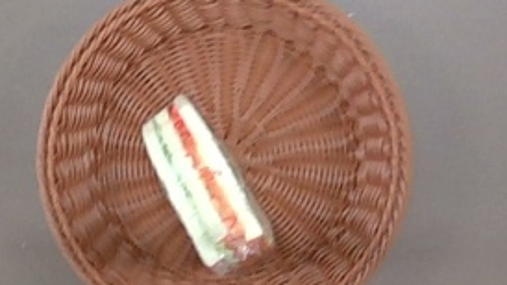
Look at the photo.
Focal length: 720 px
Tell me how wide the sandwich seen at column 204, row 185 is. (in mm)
Close to 52 millimeters.
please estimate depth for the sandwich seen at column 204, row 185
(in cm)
Close to 52.5 centimeters.
